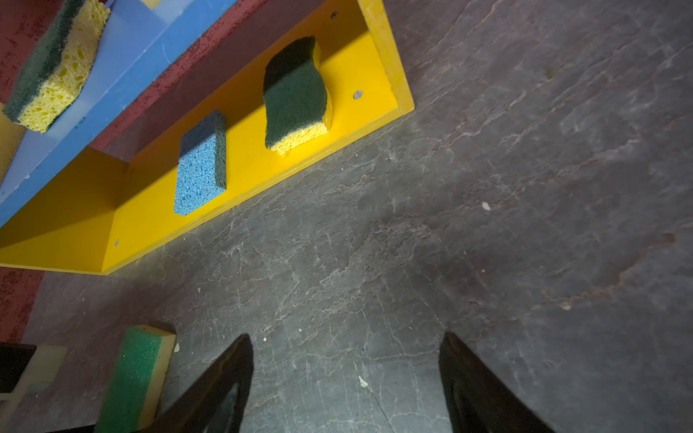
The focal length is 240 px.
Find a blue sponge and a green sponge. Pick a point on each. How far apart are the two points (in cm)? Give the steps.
Blue sponge: pixel (200, 182), depth ~ 28.9 cm
Green sponge: pixel (297, 95), depth ~ 23.2 cm
Difference across the image ~ 14.4 cm
Depth difference = 28.9 - 23.2 = 5.7 cm
Straight-line distance = sqrt(difference across the image**2 + depth difference**2) = sqrt(14.4**2 + 5.7**2) = 15.5 cm
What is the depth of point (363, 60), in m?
0.240
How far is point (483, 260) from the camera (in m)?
0.154
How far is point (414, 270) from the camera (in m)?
0.172
